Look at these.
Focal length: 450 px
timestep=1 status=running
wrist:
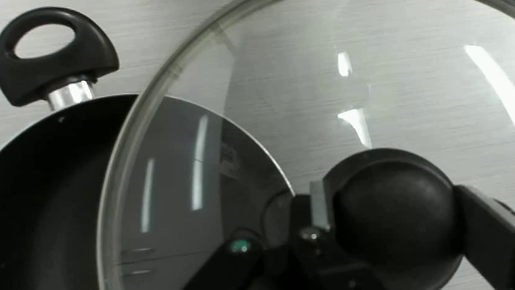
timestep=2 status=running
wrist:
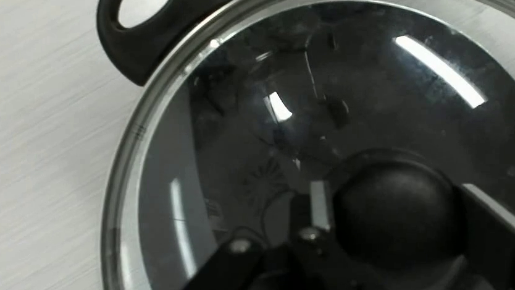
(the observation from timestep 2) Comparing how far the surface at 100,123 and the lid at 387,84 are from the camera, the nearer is the lid at 387,84.
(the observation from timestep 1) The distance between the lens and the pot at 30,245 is 39.1 centimetres.
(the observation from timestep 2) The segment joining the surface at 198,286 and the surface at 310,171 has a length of 11.9 centimetres.
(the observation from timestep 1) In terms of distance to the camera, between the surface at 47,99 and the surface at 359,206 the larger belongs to the surface at 47,99.
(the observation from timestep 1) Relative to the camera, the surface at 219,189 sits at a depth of 22.2 centimetres.
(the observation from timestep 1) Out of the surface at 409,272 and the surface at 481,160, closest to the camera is the surface at 409,272.
